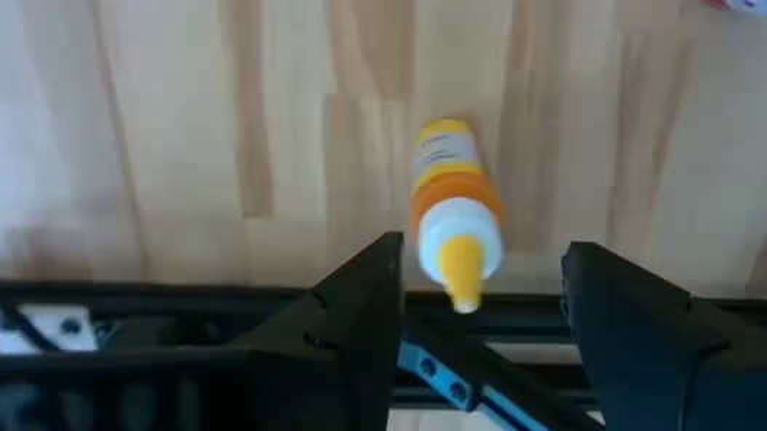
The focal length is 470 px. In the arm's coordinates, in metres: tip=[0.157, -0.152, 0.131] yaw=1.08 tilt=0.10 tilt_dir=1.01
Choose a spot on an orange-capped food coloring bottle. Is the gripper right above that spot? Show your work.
Orange-capped food coloring bottle: at (453, 200)
Spot straight below the gripper: (453, 153)
Error right in the picture ≈ -0.002 m
Error up in the picture ≈ -0.008 m
Picture right, in the arm's axes = (cos(yaw), sin(yaw)) = (cos(1.08), sin(1.08)) = (0.471, 0.882)
Picture up, in the arm's axes = (-sin(yaw), cos(yaw)) = (-0.882, 0.471)
Move = error right · picture right + error up · picture up = -0.002 · (0.471, 0.882) + (-0.008) · (-0.882, 0.471) = (0.006, -0.006) m
Target = tip + move = (0.157, -0.152) + (0.006, -0.006) = (0.163, -0.158) m
Distance to move = √(0.006² + (-0.006)²) = 0.008 m
Lined up (within 0.02 m)? 0.008 < 0.02, so yes
